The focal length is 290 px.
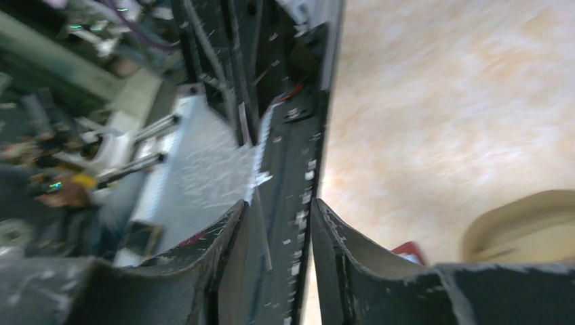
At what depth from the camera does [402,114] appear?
347 mm

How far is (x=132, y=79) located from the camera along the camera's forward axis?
4205 mm

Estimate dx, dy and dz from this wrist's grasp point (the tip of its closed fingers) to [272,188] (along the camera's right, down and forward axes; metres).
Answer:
(-0.019, 0.016, 0.294)

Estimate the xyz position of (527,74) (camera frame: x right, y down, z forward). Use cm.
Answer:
(22.4, -8.4, 27.1)

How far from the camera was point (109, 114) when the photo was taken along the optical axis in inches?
165.36

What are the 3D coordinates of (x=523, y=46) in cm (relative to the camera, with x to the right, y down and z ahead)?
(23.0, -11.6, 28.4)

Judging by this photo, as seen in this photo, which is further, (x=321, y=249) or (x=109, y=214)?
(x=109, y=214)

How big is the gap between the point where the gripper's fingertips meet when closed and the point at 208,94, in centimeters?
10.6

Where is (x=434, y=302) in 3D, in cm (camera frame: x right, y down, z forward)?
(1.7, 1.6, 3.5)

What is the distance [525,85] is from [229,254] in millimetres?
313

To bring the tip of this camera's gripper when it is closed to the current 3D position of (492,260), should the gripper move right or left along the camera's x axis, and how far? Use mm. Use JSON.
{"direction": "right", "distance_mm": 161}

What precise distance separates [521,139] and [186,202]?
552 mm

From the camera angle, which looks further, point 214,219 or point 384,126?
point 214,219

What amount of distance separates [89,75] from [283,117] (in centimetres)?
482.4

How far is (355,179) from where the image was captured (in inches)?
13.97

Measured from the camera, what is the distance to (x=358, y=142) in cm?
37.6

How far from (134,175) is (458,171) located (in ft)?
2.825

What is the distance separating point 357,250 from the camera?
8.4 cm

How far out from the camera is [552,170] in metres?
0.230

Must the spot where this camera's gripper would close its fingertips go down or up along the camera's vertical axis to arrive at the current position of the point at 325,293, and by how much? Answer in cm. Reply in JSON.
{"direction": "down", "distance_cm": 2.3}

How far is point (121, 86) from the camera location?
4387mm

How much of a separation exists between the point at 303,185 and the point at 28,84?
16.649 feet

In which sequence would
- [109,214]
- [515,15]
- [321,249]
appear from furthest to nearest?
1. [109,214]
2. [515,15]
3. [321,249]

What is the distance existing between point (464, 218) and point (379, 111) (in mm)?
167

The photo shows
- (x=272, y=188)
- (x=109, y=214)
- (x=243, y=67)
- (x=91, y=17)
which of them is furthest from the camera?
(x=91, y=17)

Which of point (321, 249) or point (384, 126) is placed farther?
point (384, 126)

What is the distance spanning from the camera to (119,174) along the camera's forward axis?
891 millimetres
